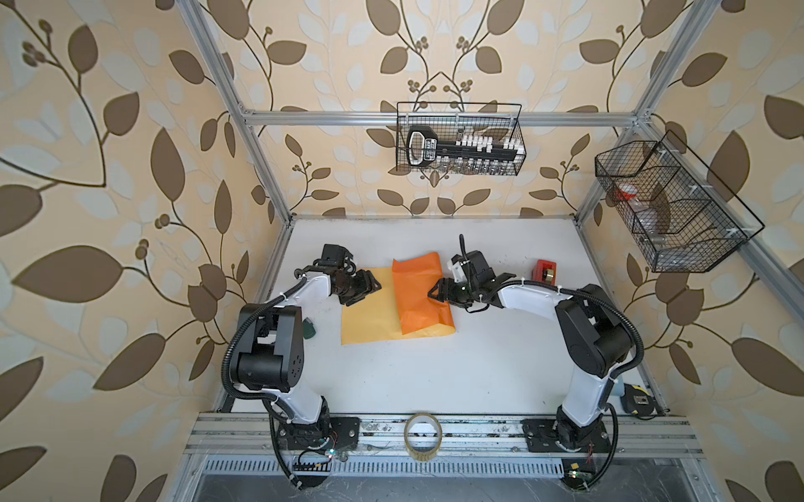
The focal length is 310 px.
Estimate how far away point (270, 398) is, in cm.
52.8
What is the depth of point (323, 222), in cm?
122.9
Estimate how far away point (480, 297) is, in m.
0.722
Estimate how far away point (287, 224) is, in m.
1.244
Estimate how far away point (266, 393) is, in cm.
51.1
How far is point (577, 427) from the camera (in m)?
0.634
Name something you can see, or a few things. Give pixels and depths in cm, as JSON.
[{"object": "red tape dispenser", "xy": [544, 271], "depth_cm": 97.9}]
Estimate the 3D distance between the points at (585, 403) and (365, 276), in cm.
57.1
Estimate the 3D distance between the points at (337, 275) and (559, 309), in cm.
46.3
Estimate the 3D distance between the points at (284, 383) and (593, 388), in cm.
52.7
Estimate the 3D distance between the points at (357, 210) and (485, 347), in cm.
70.9
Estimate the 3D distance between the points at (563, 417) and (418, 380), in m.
0.356
